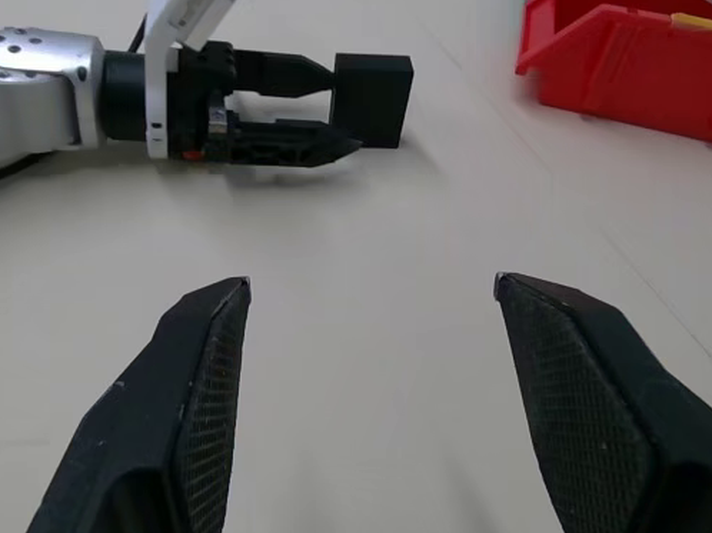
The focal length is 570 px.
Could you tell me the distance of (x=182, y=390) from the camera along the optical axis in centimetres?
6.5

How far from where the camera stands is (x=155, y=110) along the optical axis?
282mm

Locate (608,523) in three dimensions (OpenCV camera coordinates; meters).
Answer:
(0.030, 0.030, 0.069)

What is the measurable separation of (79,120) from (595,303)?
0.287 meters

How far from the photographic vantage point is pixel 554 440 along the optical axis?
8.2 centimetres

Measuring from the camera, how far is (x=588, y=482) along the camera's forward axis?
7.3 cm

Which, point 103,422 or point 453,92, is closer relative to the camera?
point 103,422

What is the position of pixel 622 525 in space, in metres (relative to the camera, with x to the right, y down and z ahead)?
(0.030, 0.029, 0.066)

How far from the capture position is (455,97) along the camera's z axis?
42.3cm

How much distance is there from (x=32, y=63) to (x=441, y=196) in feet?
0.768

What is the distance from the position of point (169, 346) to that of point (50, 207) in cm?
25.8

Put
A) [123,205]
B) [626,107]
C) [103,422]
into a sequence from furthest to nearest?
[626,107] > [123,205] > [103,422]

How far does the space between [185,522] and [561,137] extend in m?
0.400

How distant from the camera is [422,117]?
398 mm

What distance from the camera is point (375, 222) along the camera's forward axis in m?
0.318

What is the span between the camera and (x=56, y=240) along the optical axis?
0.274 metres

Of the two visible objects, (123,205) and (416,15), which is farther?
(416,15)

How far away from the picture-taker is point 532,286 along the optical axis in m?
0.094

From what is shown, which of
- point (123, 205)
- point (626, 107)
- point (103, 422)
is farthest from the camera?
point (626, 107)

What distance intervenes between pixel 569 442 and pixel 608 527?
1.1cm

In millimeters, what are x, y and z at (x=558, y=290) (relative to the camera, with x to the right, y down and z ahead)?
(31, 4, 89)
